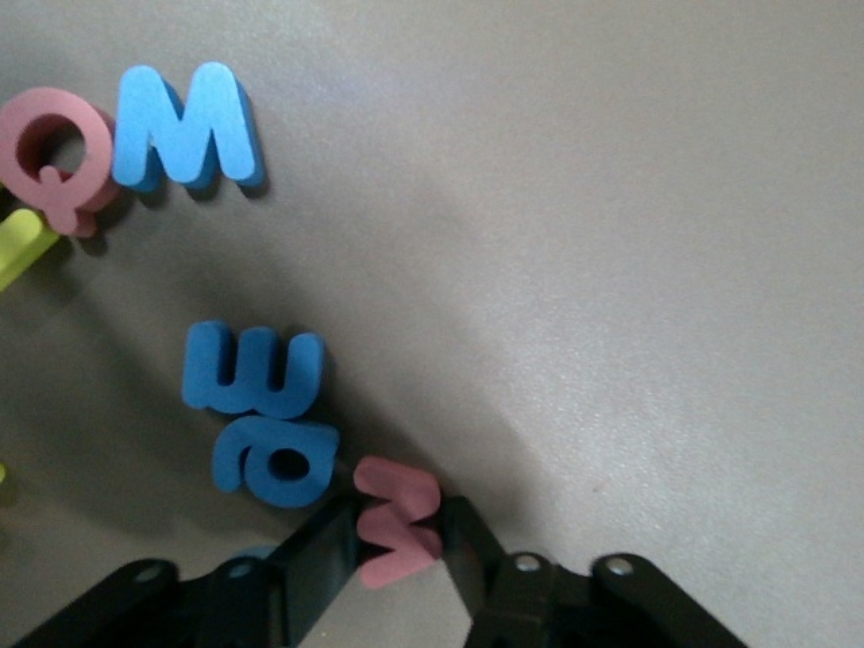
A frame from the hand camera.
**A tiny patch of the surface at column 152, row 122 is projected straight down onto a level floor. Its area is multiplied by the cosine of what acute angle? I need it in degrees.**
1

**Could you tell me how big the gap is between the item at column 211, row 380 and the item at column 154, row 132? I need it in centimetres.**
3.7

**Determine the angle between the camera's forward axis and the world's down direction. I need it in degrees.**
2

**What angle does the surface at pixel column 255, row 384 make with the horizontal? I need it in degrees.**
1

